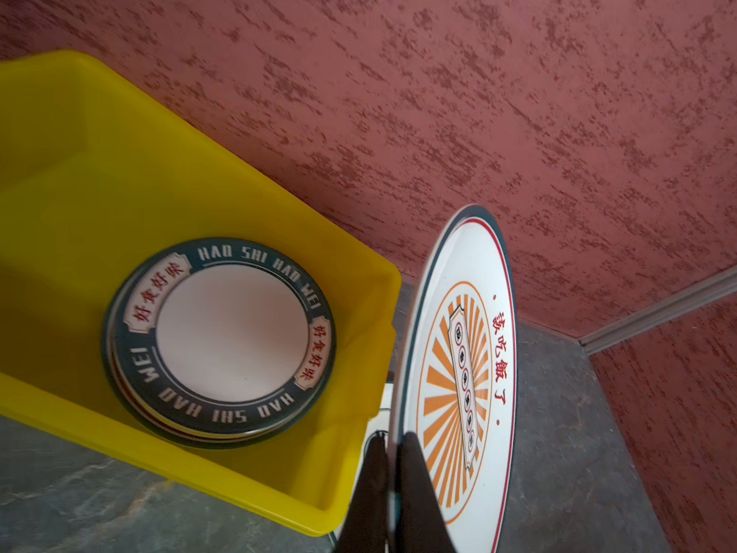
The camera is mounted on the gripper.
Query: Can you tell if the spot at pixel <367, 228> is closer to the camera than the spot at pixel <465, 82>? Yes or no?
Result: No
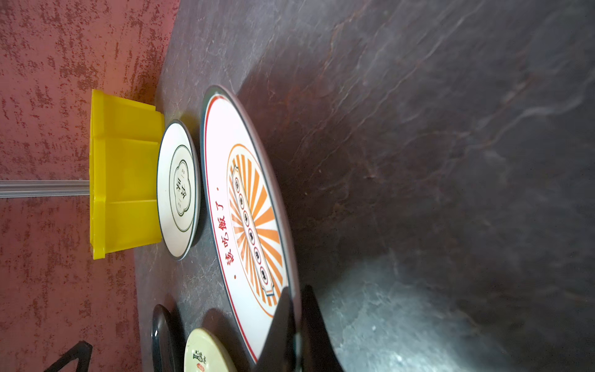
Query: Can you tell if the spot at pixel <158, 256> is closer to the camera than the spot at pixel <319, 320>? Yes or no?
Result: No
